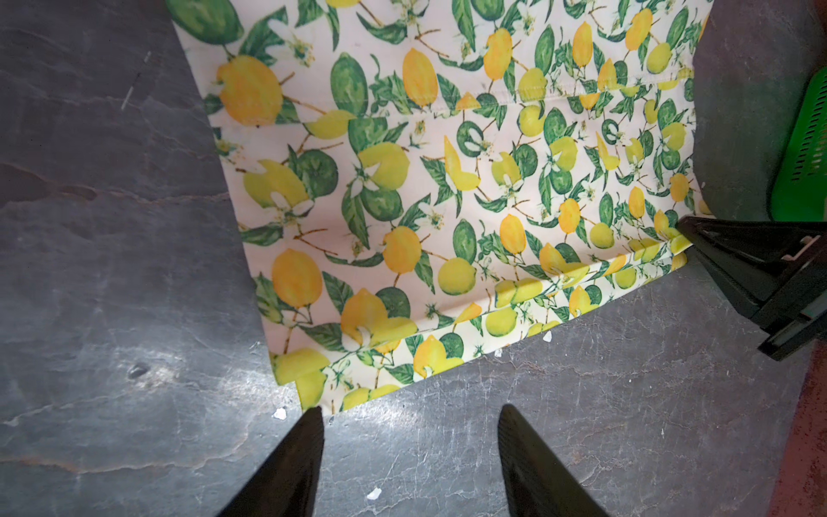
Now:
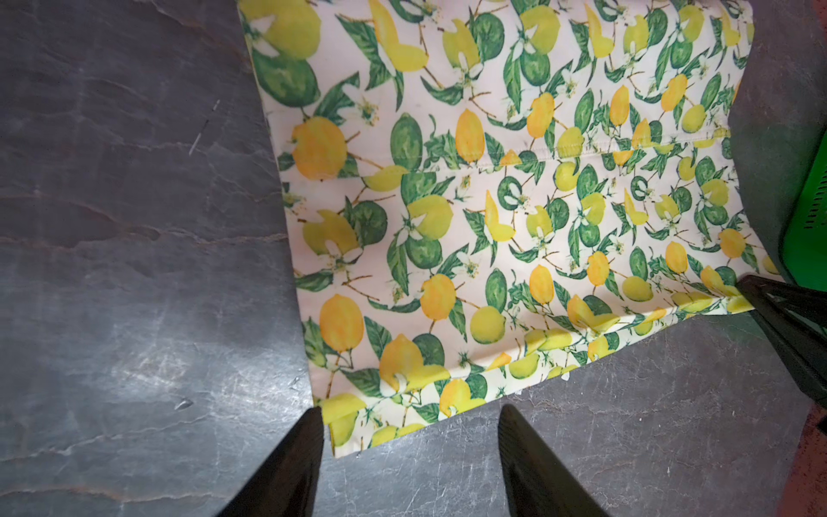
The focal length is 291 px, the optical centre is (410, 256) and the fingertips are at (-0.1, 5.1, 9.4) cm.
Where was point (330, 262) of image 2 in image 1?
[278, 215]
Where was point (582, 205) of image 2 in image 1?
[552, 150]
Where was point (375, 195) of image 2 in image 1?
[321, 143]
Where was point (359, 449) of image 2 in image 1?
[330, 413]
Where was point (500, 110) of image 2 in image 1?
[453, 48]
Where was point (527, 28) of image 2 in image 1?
out of view
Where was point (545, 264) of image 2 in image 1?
[515, 213]
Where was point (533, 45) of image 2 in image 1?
out of view
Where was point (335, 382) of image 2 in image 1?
[293, 338]
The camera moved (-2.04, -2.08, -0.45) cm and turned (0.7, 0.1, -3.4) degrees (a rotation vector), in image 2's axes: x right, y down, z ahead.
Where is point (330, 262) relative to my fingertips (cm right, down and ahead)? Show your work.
Same point in image 1: (278, 215)
Lens distortion: small
Corrected for the turn = (278, 215) rotated by (-0.7, -0.1, 3.4) degrees = (280, 211)
Shift in y = 211 − 262 = -51 px
Pixels from centre = 211 − 256 = -45 px
Depth = (focal length × move down − pixels from centre × move ahead) ÷ shift = (291 × (-2.08) − (-45) × (-0.45)) ÷ (-51) = (-605.28 − 20.25) ÷ (-51) = -625.53 ÷ (-51) = 12.3 cm
Right of the camera = (x − centre x) × depth ÷ focal length = (330 − 410) × 12.3 ÷ 291 = -3.4 cm
Down from the camera = (y − centre y) × depth ÷ focal length = (262 − 256) × 12.3 ÷ 291 = 0.3 cm
From the fingertips = (right, down, depth) − fingertips = (-3.4, 0.3, 12.3) − (-0.1, 5.1, 9.4) = (-3.3, -4.8, 2.9) cm
If I closed now, would that point be between the fingertips? no
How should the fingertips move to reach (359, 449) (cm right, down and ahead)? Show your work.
Same point in image 1: (330, 413)
Lens distortion: small
Corrected for the turn = (330, 413) rotated by (-0.7, -0.1, 3.4) degrees = (320, 413)
Shift in x = 320 − 359 = -39 px
Pixels from centre = 320 − 410 = -90 px
Depth = (focal length × move right − pixels from centre × move ahead) ÷ shift = (291 × (-2.04) − (-90) × (-0.45)) ÷ (-39) = (-593.64 − 40.5) ÷ (-39) = -634.14 ÷ (-39) = 16.3 cm
Right of the camera ≈ -2.9 cm
Down from the camera ≈ 10.1 cm
From the fingertips = (right, down, depth) − fingertips = (-2.9, 10.1, 16.3) − (-0.1, 5.1, 9.4) = (-2.8, 5.0, 6.9) cm
If I closed now, would that point be between the fingertips? no
